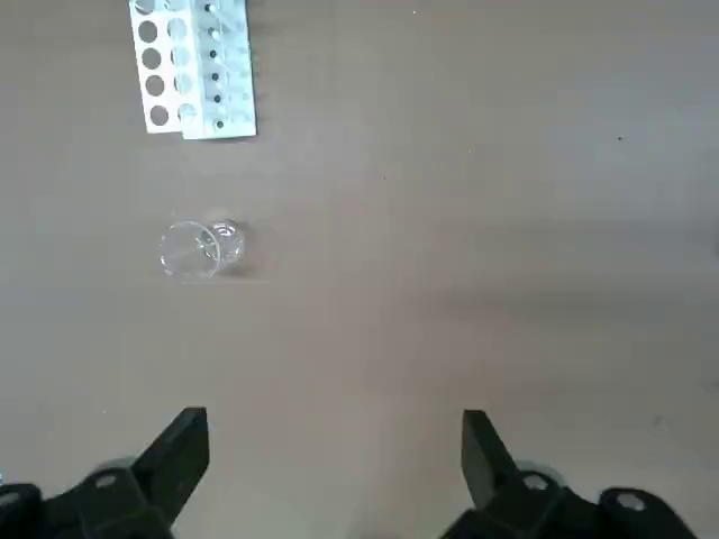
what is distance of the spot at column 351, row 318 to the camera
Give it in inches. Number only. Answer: 24.5
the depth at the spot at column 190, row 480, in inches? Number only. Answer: 4.9
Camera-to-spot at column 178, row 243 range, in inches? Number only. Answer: 24.6
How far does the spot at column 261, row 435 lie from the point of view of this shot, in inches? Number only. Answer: 26.6
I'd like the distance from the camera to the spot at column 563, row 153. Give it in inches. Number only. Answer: 21.8
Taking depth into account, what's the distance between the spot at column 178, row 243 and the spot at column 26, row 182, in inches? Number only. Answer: 9.5
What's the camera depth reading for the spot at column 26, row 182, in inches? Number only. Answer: 24.8
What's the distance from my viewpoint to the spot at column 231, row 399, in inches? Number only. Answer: 26.3
